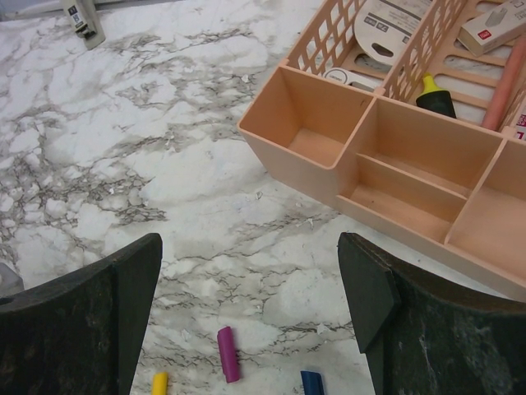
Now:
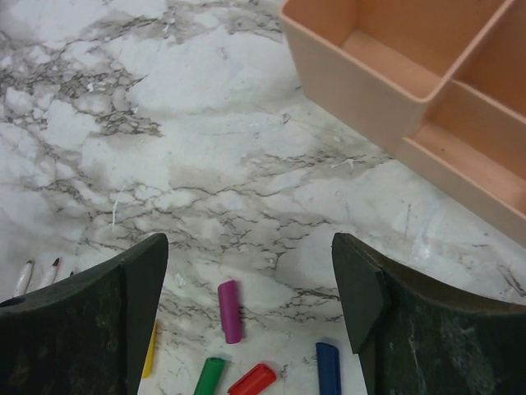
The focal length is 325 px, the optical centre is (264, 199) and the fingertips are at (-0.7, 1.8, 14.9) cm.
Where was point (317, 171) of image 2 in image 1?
[286, 231]
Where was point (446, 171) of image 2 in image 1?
[376, 218]
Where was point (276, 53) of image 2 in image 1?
[248, 151]
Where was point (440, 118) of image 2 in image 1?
[365, 180]
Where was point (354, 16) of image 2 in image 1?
[297, 120]
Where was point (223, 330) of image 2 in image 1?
[224, 372]
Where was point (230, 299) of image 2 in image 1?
[228, 343]
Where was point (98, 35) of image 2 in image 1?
[117, 153]
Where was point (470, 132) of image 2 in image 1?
[386, 186]
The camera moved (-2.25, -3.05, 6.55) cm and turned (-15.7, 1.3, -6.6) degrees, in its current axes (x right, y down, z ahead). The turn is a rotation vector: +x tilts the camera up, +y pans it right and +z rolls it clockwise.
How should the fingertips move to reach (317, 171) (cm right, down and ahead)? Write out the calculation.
In image 1: (286, 231)
Lens distortion: small
Corrected for the turn = (286, 231) rotated by (15.7, -1.3, 6.6) degrees = (280, 143)
Disparity in x = 280 - 317 = -37 px
Pixels from centre = 280 - 264 = 16 px
Depth = (focal length * move right - pixels from centre * move ahead) / disparity = (325 * (-2.25) - 16 * 6.55) / (-37) = (-731.25 - 104.8) / (-37) = -836.05 / (-37) = 22.6 cm
Right of the camera = (x - centre x) * depth / focal length = (317 - 264) * 22.6 / 325 = 3.7 cm
Down from the camera = (y - centre y) * depth / focal length = (171 - 199) * 22.6 / 325 = -1.9 cm
Offset = (right, down, depth) - fingertips = (3.7, -1.9, 22.6) - (-0.7, 1.8, 14.9) = (4.4, -3.7, 7.7) cm
Between the fingers? no
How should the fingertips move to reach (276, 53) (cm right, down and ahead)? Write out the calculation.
In image 1: (248, 151)
Lens distortion: small
Corrected for the turn = (248, 151) rotated by (15.7, -1.3, 6.6) degrees = (250, 52)
Disparity in x = 250 - 276 = -26 px
Pixels from centre = 250 - 264 = -14 px
Depth = (focal length * move right - pixels from centre * move ahead) / disparity = (325 * (-2.25) - (-14) * 6.55) / (-26) = (-731.25 - (-91.7)) / (-26) = -639.55 / (-26) = 24.6 cm
Right of the camera = (x - centre x) * depth / focal length = (276 - 264) * 24.6 / 325 = 0.9 cm
Down from the camera = (y - centre y) * depth / focal length = (53 - 199) * 24.6 / 325 = -11.1 cm
Offset = (right, down, depth) - fingertips = (0.9, -11.1, 24.6) - (-0.7, 1.8, 14.9) = (1.6, -12.9, 9.7) cm
Between the fingers? no
